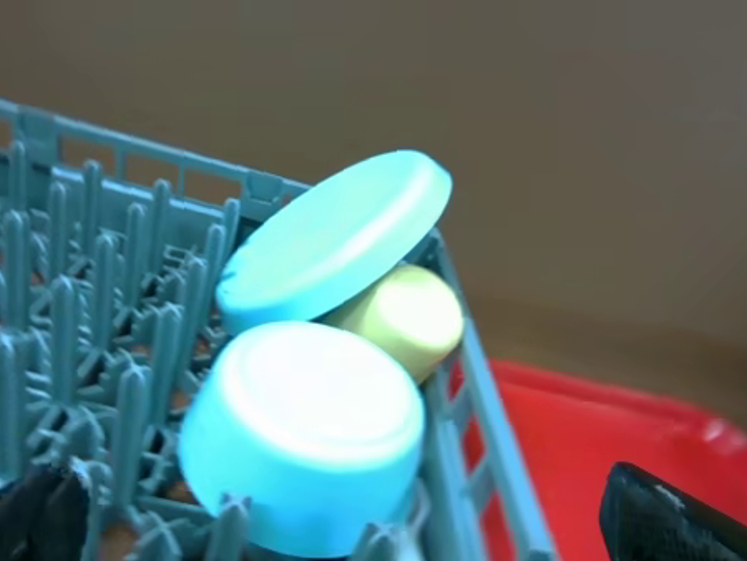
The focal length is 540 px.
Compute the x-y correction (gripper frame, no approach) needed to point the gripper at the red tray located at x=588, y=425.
Right: 19.0 cm, then down: 20.0 cm

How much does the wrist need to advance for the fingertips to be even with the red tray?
26.2 cm

